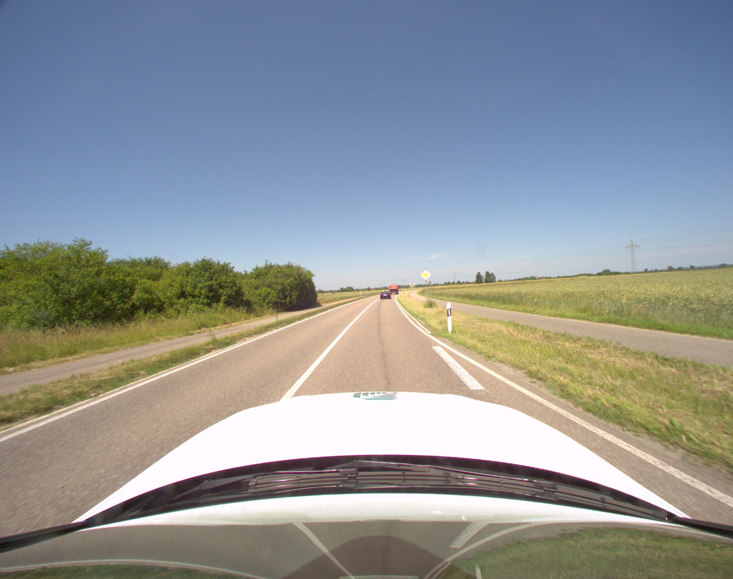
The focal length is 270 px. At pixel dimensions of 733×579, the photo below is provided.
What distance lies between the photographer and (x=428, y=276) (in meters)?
21.3

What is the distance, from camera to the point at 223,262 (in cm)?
2527

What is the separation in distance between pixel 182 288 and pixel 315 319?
546 inches

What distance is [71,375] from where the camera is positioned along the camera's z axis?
6.86 metres

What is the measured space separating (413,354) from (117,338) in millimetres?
14412

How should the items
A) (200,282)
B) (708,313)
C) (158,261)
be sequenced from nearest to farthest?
(708,313) → (200,282) → (158,261)

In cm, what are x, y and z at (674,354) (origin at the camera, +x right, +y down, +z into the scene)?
(596, 129, 540)

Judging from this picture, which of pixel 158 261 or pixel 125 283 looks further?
pixel 158 261

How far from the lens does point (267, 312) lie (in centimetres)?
2754

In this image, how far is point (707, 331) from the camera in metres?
7.33

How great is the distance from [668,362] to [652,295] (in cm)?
989

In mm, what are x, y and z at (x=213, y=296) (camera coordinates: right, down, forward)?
(-13620, 760, 23559)

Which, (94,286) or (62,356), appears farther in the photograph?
(94,286)

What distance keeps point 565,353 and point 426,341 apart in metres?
3.35

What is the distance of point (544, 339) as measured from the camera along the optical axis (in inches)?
310

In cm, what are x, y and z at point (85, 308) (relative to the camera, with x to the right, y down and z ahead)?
(-1604, 114, 1538)

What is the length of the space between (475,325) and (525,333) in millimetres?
2473

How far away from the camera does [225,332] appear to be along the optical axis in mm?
15777

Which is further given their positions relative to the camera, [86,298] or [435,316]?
[86,298]

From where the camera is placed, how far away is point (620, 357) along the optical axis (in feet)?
18.8

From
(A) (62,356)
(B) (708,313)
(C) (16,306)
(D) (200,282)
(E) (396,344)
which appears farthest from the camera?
(D) (200,282)

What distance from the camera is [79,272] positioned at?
51.5 ft

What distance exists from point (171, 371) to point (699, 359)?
10297 millimetres
